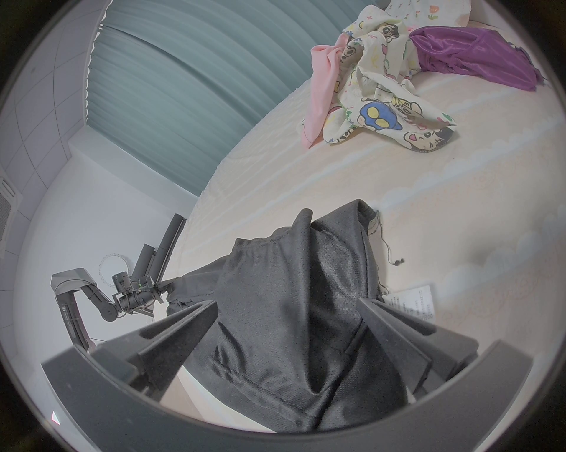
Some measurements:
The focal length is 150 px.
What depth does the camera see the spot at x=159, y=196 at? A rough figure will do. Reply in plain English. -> In camera coordinates, the spot at x=159, y=196 has a depth of 1.97 m.
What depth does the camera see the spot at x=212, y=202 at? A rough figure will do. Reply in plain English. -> In camera coordinates, the spot at x=212, y=202 has a depth of 0.65 m.
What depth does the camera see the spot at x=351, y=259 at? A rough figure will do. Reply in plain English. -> In camera coordinates, the spot at x=351, y=259 has a depth of 0.10 m.
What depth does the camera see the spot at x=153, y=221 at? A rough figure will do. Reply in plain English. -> In camera coordinates, the spot at x=153, y=221 has a depth of 1.92 m.
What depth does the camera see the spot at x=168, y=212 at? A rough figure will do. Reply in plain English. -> In camera coordinates, the spot at x=168, y=212 has a depth of 2.09 m.
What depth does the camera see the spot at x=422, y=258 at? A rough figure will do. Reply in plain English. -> In camera coordinates, the spot at x=422, y=258 has a depth of 0.08 m.
